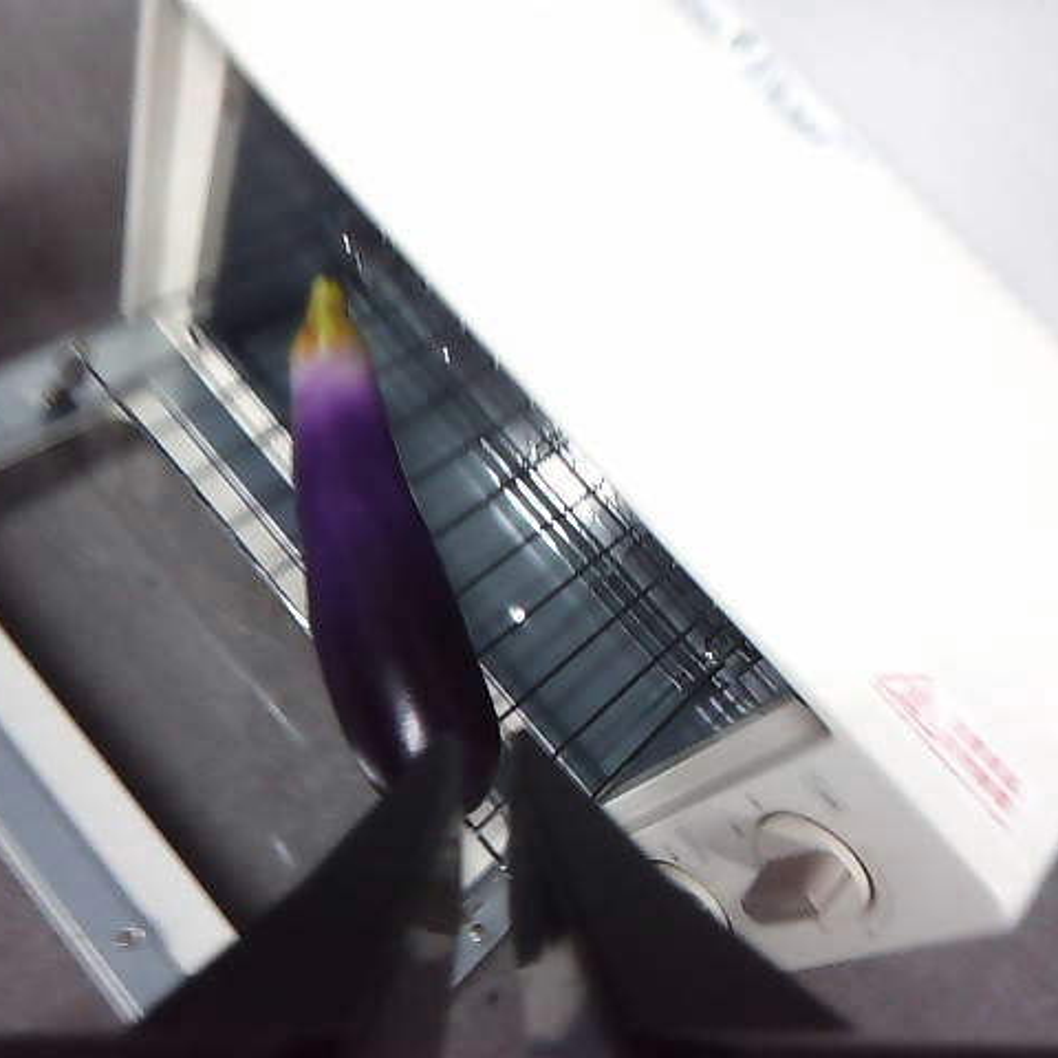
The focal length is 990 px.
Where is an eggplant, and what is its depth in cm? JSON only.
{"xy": [397, 655], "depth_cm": 30.7}
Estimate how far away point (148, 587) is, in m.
0.421
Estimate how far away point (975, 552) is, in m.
0.299
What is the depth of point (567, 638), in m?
0.459
